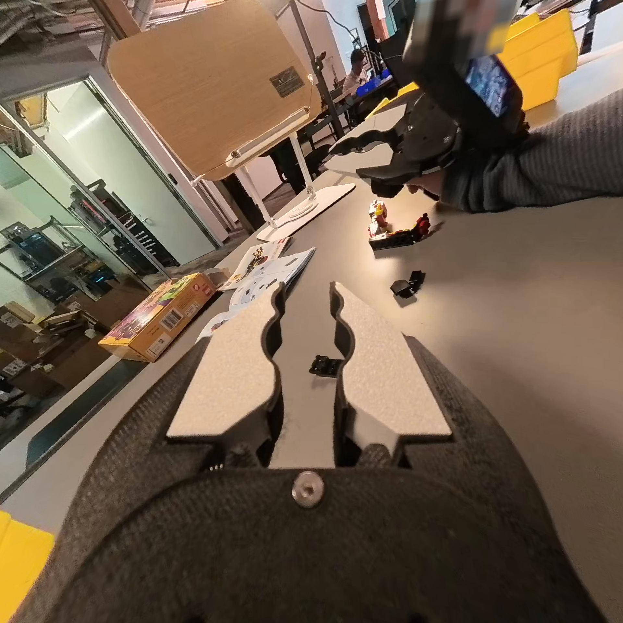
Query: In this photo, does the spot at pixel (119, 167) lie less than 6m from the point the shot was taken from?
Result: Yes.
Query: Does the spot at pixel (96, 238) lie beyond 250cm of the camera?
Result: Yes.
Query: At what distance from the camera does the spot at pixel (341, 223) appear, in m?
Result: 0.45m or so.
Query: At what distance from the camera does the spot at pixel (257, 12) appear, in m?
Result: It's roughly 0.51m from the lens.
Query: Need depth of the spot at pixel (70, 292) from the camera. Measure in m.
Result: Depth: 4.47m.
